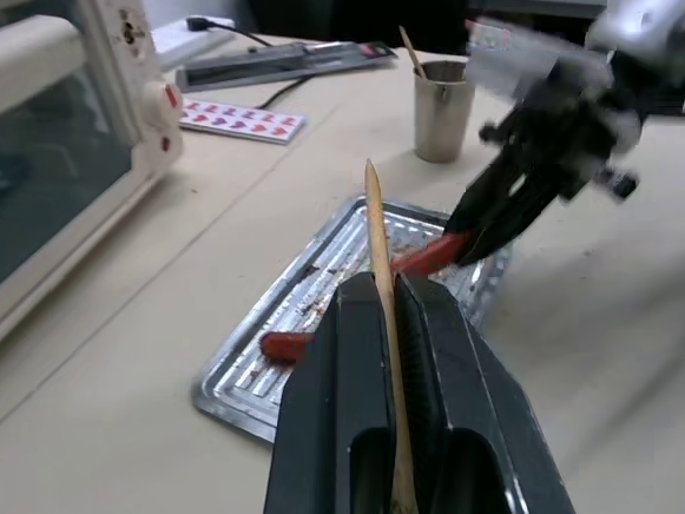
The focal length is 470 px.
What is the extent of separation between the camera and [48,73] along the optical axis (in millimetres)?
241

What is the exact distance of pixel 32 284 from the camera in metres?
0.285

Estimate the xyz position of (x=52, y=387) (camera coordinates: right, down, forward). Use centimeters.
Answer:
(-17.8, 8.0, 28.2)

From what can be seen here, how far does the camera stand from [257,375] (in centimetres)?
27.6

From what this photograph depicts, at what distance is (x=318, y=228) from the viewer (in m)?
0.392

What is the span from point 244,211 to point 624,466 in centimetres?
33.2

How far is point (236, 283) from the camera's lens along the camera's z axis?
0.345 metres

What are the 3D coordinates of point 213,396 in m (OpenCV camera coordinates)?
(-0.075, 0.081, 0.267)

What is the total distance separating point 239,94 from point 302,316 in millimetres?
415

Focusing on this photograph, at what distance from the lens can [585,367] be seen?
0.277m

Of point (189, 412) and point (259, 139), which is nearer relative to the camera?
point (189, 412)

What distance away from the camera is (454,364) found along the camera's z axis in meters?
0.066

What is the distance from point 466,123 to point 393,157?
8.1cm

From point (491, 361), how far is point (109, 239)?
38.7 centimetres

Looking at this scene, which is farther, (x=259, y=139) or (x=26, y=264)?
(x=259, y=139)

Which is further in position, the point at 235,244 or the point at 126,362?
the point at 235,244

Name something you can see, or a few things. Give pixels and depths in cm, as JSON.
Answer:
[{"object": "skewer", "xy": [380, 239], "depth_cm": 12.2}]

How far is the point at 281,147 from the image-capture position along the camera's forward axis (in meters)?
0.505
